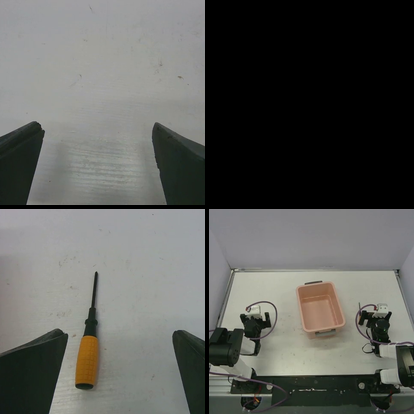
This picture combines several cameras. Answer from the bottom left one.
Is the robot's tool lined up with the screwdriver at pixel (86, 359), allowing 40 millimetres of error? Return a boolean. false
